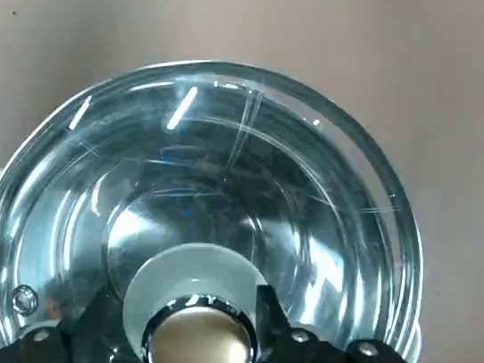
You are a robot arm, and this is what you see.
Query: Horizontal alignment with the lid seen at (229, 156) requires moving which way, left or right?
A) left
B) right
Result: B)
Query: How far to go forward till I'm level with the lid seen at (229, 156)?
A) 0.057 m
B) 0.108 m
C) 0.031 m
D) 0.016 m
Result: A)
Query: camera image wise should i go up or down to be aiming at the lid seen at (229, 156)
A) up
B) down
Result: A)
